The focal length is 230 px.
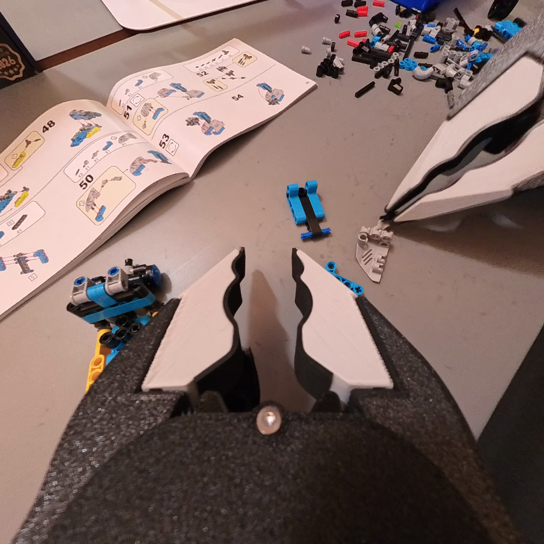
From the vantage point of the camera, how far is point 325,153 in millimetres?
219

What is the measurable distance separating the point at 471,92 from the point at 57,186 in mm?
299

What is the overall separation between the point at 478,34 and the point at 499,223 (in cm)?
28.9

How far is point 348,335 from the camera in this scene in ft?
0.25

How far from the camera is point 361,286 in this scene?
162mm

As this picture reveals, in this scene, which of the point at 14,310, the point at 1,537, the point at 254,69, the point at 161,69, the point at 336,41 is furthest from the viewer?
the point at 336,41

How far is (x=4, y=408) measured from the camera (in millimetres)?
135

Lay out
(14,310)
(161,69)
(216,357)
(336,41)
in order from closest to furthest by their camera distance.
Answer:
1. (216,357)
2. (14,310)
3. (161,69)
4. (336,41)

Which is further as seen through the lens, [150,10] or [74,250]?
[150,10]

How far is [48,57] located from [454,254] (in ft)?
1.51

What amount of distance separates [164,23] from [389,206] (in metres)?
0.36

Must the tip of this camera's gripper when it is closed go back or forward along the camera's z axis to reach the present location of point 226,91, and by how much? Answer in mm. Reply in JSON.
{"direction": "forward", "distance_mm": 85}

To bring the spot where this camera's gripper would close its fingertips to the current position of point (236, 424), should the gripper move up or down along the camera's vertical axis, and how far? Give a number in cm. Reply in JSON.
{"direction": "down", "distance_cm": 4.8}

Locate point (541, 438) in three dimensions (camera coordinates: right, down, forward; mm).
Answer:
(146, 91, 124)

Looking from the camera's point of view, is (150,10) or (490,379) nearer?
(490,379)

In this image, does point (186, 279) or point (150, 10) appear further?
point (150, 10)

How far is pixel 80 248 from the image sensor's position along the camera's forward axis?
16.8 centimetres

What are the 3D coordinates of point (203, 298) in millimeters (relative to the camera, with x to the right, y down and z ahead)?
(-28, 11, 93)

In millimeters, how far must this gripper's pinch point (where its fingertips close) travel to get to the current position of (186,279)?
68

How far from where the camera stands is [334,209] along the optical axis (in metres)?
0.20

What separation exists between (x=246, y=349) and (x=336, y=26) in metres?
0.42

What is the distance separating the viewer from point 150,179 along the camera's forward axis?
0.577 ft

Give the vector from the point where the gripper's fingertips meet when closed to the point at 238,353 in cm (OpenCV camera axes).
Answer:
(-1.1, 4.0, -8.1)

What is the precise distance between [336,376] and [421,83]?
35.2 cm

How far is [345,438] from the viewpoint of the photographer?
0.05 meters

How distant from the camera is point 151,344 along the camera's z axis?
0.240 feet

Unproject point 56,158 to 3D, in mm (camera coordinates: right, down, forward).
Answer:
(-174, -92, 185)
